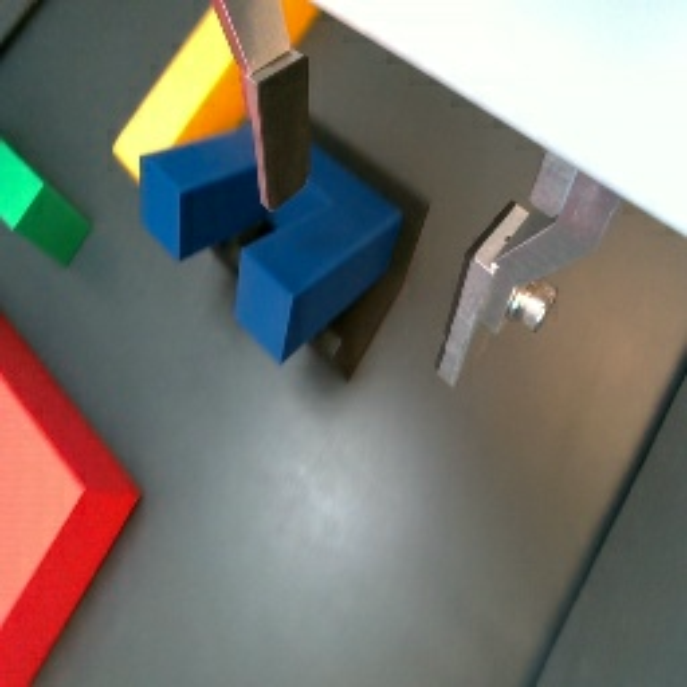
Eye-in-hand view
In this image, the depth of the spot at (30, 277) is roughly 31.6 cm.
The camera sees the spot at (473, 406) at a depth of 24.3 cm.
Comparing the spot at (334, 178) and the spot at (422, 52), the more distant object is the spot at (334, 178).
